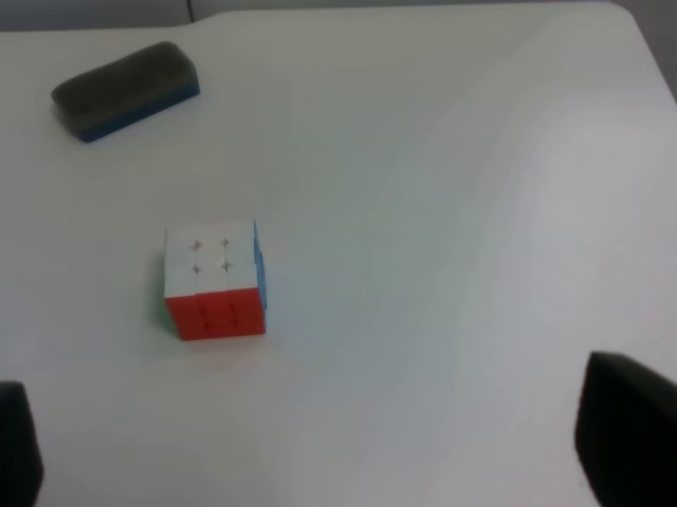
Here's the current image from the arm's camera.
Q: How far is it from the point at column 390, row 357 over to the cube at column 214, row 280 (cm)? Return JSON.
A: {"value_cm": 11.6}
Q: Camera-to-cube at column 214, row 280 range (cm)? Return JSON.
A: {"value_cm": 37.3}
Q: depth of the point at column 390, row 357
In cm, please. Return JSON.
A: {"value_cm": 39.6}
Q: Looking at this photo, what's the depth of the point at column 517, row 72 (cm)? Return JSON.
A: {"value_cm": 54.7}
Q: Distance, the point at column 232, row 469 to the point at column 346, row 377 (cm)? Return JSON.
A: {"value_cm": 8.3}
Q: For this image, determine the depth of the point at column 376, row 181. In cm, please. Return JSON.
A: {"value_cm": 48.0}
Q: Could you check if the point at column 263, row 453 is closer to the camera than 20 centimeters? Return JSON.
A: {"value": false}
